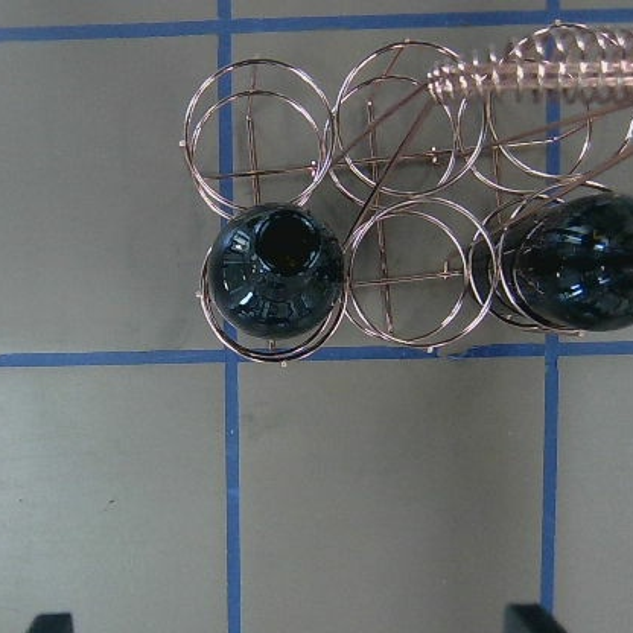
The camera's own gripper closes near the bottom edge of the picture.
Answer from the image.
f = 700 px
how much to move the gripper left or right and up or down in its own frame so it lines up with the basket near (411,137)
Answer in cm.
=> The gripper should go 12 centimeters to the right and 19 centimeters up.
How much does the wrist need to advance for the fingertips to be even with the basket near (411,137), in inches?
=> About 14 inches along the axis.
